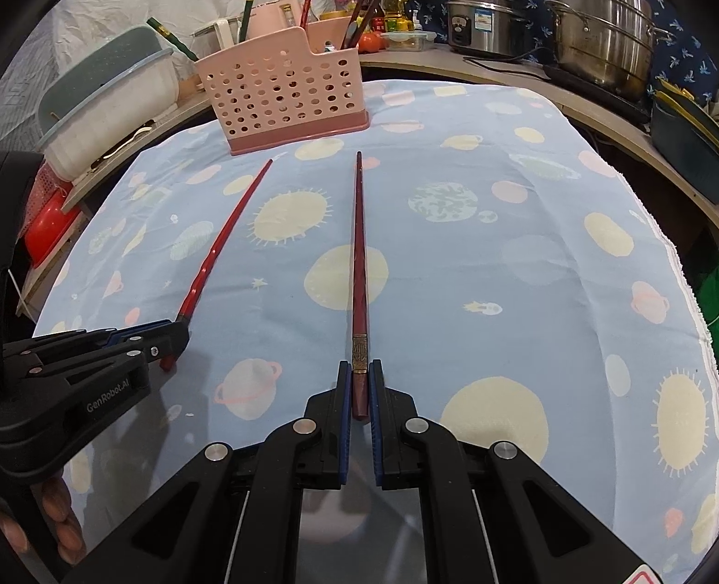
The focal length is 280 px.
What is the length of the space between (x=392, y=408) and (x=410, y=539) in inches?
2.54

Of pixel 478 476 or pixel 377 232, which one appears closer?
pixel 478 476

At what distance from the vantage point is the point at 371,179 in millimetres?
230

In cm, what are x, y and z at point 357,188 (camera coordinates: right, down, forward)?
(-0.2, -8.4, 22.0)

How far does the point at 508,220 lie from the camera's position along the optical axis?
0.175 meters

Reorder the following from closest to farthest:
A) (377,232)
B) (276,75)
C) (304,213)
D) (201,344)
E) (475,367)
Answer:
(475,367), (201,344), (377,232), (304,213), (276,75)

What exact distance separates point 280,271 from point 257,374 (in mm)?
71

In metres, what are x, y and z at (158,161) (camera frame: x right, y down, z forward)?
(-0.356, -0.235, 0.375)

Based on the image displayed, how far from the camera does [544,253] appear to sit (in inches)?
6.03

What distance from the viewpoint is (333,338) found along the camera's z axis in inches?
5.91

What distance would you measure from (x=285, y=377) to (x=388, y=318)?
2.44 inches

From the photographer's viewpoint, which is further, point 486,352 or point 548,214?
point 548,214

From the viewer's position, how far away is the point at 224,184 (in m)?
0.276

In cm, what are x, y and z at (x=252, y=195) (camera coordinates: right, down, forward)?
(-10.1, -9.3, 24.8)

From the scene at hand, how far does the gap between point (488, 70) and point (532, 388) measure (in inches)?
26.13

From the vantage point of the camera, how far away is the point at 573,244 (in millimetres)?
153

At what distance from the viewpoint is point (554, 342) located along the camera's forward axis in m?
0.120

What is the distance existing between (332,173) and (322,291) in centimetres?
13.1

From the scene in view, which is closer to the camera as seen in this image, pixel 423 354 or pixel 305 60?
pixel 423 354

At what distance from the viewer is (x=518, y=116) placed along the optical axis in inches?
10.34

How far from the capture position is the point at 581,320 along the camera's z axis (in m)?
0.122

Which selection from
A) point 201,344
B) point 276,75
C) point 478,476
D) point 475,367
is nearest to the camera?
point 478,476

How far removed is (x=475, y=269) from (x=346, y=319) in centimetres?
7.9
